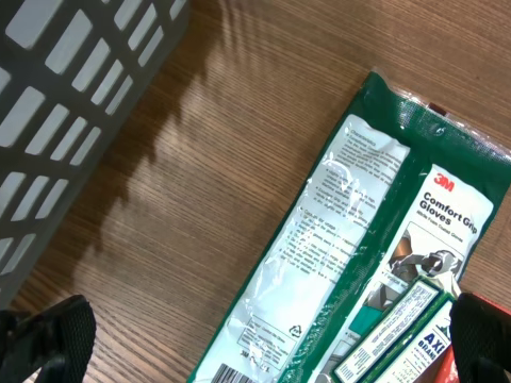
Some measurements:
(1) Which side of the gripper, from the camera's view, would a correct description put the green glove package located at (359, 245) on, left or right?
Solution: right
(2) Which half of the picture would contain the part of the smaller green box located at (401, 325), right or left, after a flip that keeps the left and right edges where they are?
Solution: right
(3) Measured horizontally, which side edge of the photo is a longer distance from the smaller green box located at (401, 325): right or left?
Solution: left
